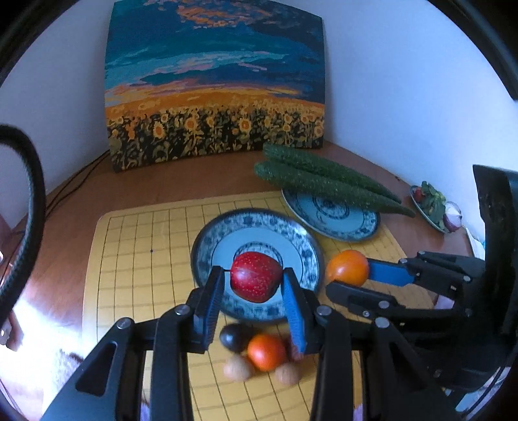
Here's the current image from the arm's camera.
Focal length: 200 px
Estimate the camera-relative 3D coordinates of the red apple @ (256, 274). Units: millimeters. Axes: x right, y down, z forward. (3, 29, 107)
